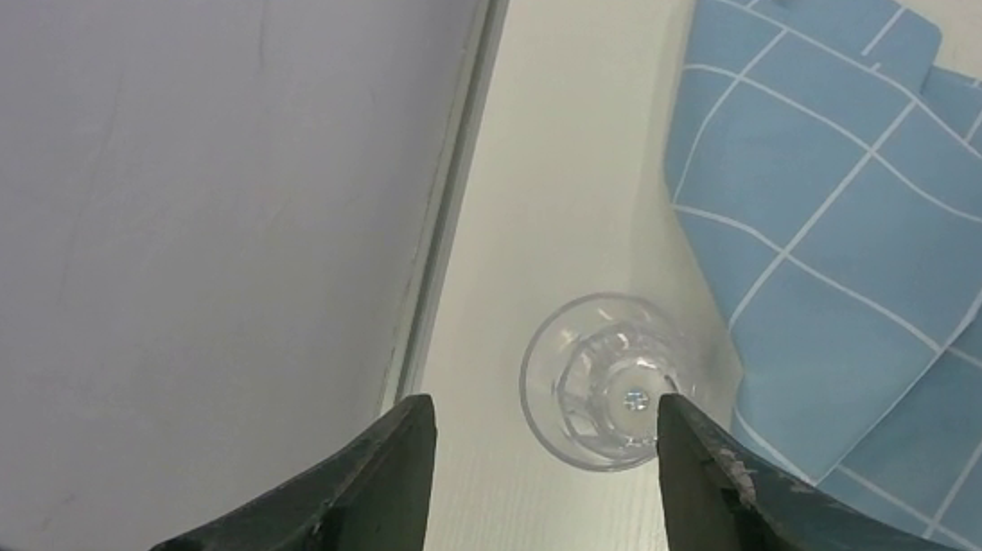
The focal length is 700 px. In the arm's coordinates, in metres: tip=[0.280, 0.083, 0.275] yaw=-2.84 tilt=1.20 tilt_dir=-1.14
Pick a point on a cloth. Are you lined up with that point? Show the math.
Cloth: at (898, 219)
Going straight down, the gripper lands at: (699, 480)
Error right in the picture ≈ 0.114 m
Error up in the picture ≈ 0.123 m
Picture right, in the arm's axes = (cos(yaw), sin(yaw)) = (cos(-2.84), sin(-2.84)) = (-0.955, -0.297)
Picture up, in the arm's axes = (-sin(yaw), cos(yaw)) = (0.297, -0.955)
Move = error right × picture right + error up × picture up = 0.114 × (-0.955, -0.297) + 0.123 × (0.297, -0.955) = (-0.072, -0.151) m
Goal = tip + move = (0.280, 0.083) + (-0.072, -0.151) = (0.208, -0.068) m
Distance to move = √((-0.072)² + (-0.151)²) = 0.167 m
Lined up (within 0.02 m)? 0.167 ≥ 0.02, so no
